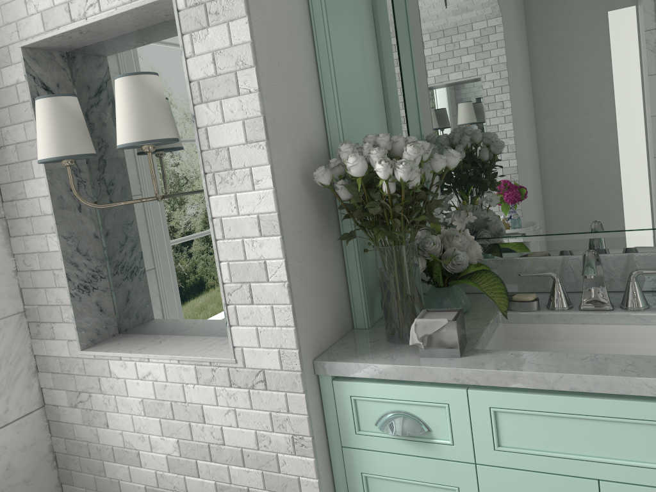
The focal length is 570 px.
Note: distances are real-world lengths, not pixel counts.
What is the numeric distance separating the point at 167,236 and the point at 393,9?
1.19m

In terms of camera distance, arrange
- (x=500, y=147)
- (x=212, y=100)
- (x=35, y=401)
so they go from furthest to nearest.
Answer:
(x=35, y=401) > (x=500, y=147) > (x=212, y=100)

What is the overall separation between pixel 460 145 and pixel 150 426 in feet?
4.92

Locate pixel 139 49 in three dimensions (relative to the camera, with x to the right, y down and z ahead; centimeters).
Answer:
(-65, -59, 195)

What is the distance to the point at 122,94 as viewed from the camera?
5.36ft

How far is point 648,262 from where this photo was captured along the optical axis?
189cm

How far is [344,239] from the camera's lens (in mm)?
1727

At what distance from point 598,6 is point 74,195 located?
1.92 meters

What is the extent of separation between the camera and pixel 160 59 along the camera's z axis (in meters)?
1.91

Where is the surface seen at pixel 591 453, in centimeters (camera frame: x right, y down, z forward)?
(64, 57, 139)

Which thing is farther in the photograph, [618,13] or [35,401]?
[35,401]

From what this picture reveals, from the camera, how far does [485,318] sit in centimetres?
187

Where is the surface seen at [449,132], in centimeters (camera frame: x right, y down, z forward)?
(45, -33, 213)

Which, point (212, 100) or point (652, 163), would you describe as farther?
point (652, 163)

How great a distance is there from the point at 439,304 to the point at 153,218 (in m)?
1.06

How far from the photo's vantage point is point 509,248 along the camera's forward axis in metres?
2.08

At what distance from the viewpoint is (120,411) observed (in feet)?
6.66

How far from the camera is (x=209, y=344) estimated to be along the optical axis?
192 cm

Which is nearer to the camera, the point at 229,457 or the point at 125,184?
the point at 229,457

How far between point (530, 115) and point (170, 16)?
126cm

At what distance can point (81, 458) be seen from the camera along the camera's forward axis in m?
2.18

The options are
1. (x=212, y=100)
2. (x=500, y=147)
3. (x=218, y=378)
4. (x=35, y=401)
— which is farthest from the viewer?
(x=35, y=401)

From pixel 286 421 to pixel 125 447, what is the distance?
2.44 ft
